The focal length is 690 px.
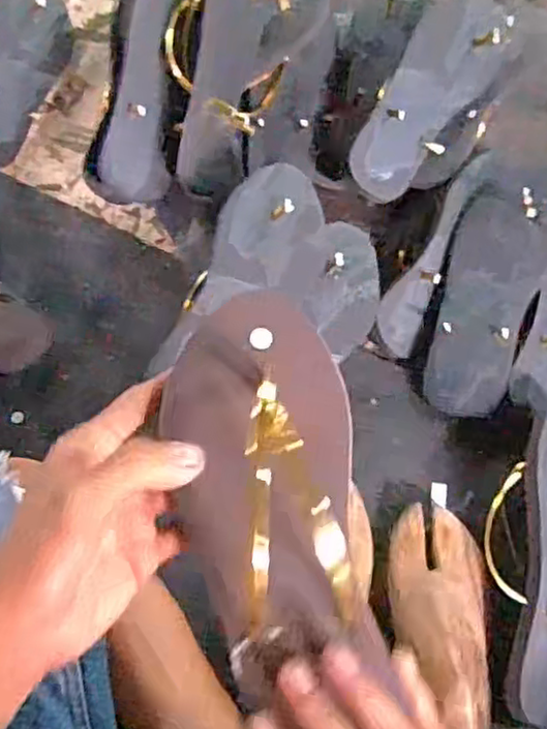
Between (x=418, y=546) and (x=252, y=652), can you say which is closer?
(x=252, y=652)

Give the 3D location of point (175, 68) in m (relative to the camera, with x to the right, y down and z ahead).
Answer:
(-0.097, -0.288, 0.695)

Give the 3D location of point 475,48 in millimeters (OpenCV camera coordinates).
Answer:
(208, -326, 744)

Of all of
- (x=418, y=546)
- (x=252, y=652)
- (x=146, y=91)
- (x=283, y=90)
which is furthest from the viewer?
(x=283, y=90)

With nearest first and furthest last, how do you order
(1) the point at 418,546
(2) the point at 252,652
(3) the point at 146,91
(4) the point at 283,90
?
(2) the point at 252,652, (1) the point at 418,546, (3) the point at 146,91, (4) the point at 283,90

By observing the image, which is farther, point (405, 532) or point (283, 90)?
point (283, 90)

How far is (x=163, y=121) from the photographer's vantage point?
702mm

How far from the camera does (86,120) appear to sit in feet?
2.839

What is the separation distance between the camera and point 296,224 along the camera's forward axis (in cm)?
65.2

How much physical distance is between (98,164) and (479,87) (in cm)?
39.9

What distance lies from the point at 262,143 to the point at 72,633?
1.968ft

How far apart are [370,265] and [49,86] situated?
0.476 meters

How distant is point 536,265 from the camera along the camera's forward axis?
67.0 cm

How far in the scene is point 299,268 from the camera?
0.646 meters

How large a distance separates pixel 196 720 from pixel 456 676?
0.622ft

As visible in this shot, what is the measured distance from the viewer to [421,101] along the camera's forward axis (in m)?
0.728

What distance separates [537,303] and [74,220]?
0.516 meters

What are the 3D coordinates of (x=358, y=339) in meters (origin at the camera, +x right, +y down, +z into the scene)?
(0.080, -0.022, 0.657)

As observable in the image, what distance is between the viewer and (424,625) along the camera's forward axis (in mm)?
535

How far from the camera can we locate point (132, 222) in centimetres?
80.8

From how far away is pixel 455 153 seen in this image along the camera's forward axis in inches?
29.22

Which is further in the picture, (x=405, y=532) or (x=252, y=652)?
(x=405, y=532)

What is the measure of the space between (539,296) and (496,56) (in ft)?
0.881
